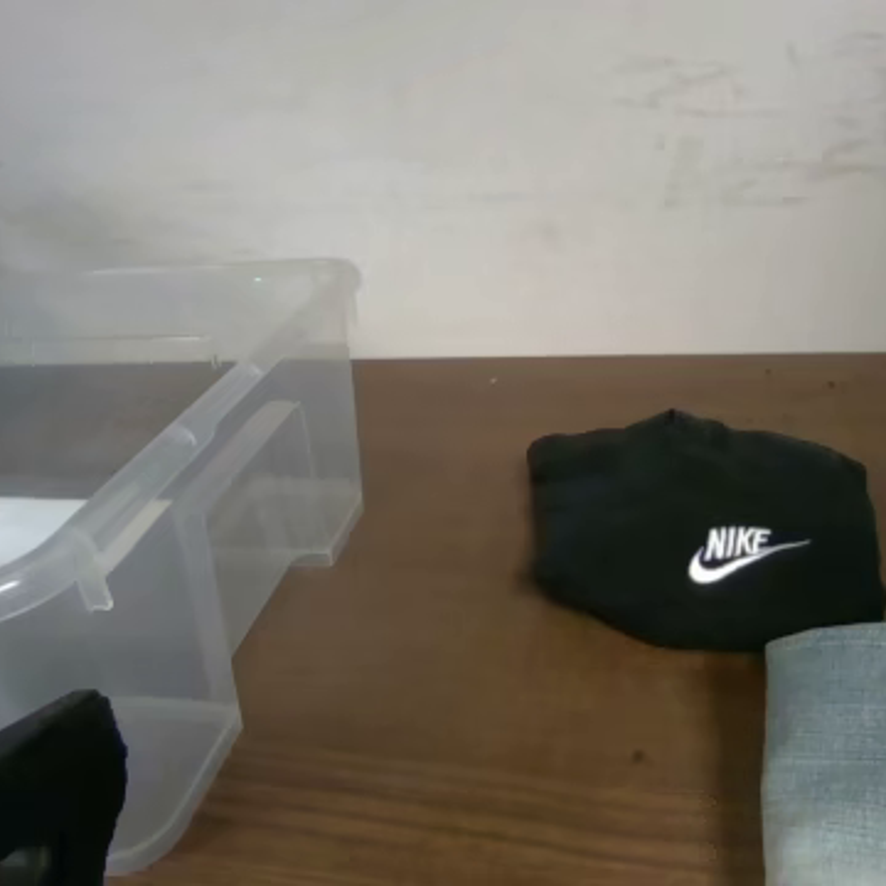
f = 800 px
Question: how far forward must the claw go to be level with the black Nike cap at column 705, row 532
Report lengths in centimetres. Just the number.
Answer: 23.6

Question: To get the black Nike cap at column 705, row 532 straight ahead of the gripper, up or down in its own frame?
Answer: down

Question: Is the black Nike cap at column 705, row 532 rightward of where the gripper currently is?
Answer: Yes

